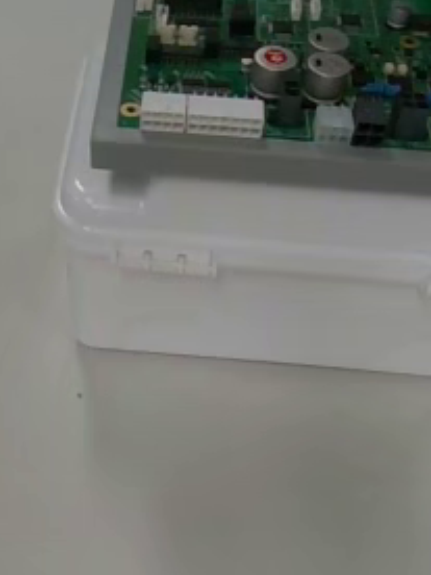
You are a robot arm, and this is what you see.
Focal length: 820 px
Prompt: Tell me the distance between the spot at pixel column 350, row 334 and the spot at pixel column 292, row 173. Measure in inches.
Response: 4.5 inches

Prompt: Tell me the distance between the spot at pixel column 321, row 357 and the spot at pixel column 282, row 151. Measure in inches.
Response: 5.5 inches

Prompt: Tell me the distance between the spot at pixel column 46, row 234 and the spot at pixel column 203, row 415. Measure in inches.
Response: 6.4 inches

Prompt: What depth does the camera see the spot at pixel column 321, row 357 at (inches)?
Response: 17.6 inches

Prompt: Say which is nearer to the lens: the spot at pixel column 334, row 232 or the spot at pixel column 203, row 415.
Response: The spot at pixel column 334, row 232

